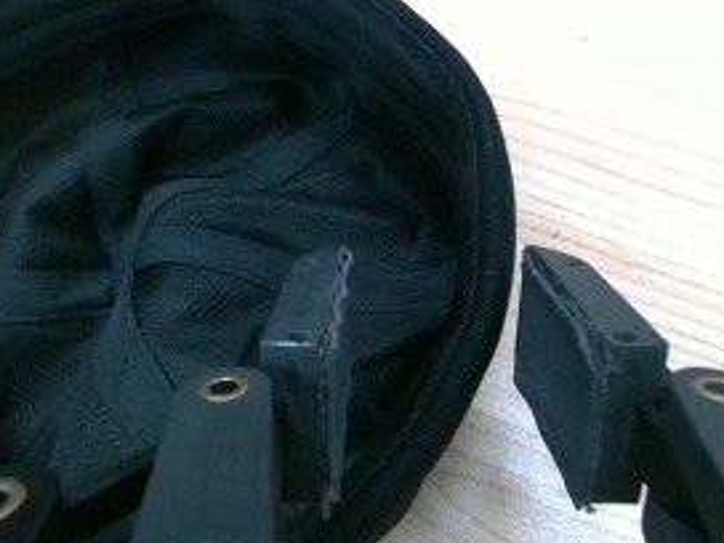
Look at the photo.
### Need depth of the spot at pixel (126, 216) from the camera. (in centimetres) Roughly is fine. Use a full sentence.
The spot at pixel (126, 216) lies at roughly 18 cm from the camera.

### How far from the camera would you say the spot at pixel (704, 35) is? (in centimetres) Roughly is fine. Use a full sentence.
Seen from the camera, the spot at pixel (704, 35) lies at a depth of 20 cm.

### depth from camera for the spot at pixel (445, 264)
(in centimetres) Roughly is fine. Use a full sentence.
The distance between the lens and the spot at pixel (445, 264) is 16 cm.

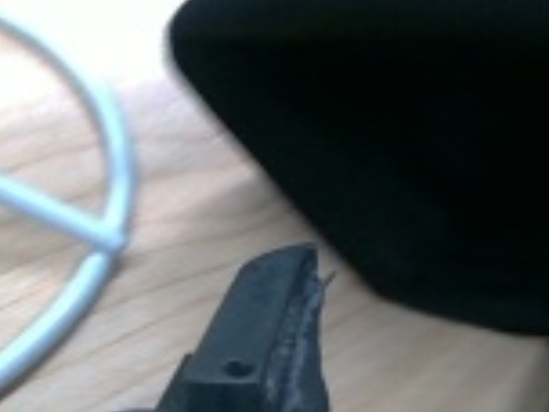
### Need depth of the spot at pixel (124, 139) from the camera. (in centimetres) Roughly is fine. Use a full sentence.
The spot at pixel (124, 139) lies at roughly 19 cm from the camera.

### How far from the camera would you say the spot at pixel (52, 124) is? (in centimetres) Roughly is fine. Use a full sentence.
Seen from the camera, the spot at pixel (52, 124) lies at a depth of 19 cm.

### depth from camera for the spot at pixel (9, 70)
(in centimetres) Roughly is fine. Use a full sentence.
The distance between the lens and the spot at pixel (9, 70) is 20 cm.

